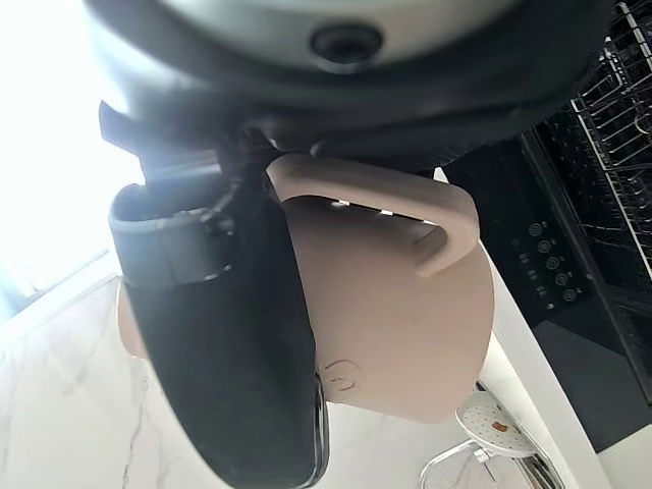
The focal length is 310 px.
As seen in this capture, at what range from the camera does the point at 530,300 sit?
392 millimetres

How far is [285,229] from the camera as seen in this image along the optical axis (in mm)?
74

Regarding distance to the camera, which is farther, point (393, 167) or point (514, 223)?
point (514, 223)

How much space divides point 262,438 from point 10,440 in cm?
129.5

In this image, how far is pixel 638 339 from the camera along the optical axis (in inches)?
15.98

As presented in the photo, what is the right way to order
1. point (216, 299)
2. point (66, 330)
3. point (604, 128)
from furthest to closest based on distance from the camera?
point (66, 330), point (604, 128), point (216, 299)

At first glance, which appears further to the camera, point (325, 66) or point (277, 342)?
point (277, 342)

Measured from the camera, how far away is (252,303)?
0.065m

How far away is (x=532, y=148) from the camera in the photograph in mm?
373

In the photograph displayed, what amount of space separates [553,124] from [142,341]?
18.68 inches

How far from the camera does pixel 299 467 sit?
0.256 feet

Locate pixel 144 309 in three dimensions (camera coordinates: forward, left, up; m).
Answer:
(0.058, 0.034, -0.010)

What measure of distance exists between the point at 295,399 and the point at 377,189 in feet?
0.182

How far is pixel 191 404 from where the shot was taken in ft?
0.214

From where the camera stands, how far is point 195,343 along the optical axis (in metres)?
0.063

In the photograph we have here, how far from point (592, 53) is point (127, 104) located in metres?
0.079

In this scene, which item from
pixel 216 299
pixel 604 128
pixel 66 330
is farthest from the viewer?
pixel 66 330

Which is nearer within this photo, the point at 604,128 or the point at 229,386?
the point at 229,386

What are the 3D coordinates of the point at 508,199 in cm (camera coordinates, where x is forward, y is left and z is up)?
(37.8, -22.7, 7.0)

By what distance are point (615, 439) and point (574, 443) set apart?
90 millimetres

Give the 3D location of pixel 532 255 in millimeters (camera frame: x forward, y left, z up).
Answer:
(387, -263, 1)

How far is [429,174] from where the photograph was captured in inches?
3.39

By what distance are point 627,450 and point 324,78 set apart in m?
0.646
